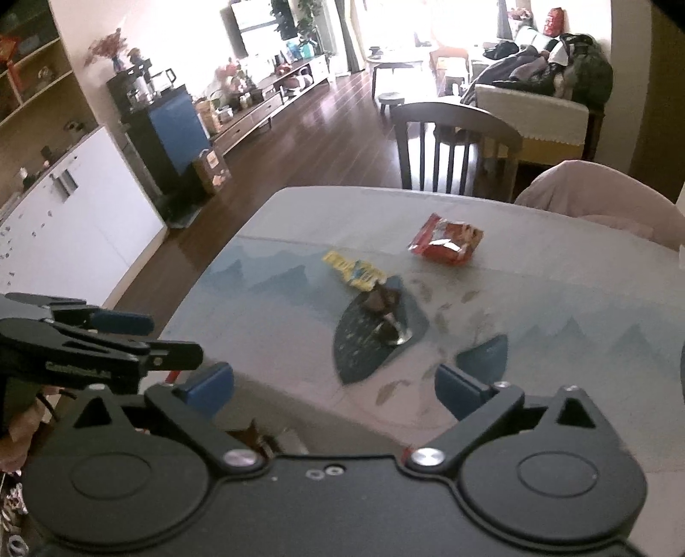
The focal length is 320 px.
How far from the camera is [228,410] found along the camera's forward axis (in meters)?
0.41

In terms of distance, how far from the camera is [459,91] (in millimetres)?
2871

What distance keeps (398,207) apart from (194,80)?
271.5 cm

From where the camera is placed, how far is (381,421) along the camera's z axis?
1.211 ft

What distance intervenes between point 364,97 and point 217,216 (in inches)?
93.11

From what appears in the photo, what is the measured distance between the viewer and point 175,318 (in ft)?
1.78

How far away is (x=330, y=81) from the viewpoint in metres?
3.77

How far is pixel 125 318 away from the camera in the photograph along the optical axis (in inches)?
8.43

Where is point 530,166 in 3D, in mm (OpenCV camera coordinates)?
(1256, -805, 1663)

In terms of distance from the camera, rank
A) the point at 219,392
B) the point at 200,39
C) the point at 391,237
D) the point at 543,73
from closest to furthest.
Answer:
1. the point at 219,392
2. the point at 391,237
3. the point at 543,73
4. the point at 200,39

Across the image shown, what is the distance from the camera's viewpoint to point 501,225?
0.53 metres

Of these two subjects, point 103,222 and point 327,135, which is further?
point 327,135

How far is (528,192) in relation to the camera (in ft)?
2.44

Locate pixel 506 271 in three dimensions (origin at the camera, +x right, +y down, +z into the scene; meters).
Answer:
(0.276, -0.032, 0.463)

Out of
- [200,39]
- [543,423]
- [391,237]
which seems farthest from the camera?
[200,39]

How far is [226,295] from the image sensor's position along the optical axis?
55.2 cm

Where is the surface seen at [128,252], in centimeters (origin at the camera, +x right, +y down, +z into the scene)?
(-137.7, -26.1, 178.9)

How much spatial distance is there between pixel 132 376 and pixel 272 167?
2.57 metres

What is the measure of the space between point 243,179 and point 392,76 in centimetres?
218.9

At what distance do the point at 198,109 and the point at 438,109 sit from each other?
6.913 ft

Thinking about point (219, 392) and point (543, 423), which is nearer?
point (543, 423)

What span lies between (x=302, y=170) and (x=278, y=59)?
2.04 metres

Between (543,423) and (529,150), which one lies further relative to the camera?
(529,150)
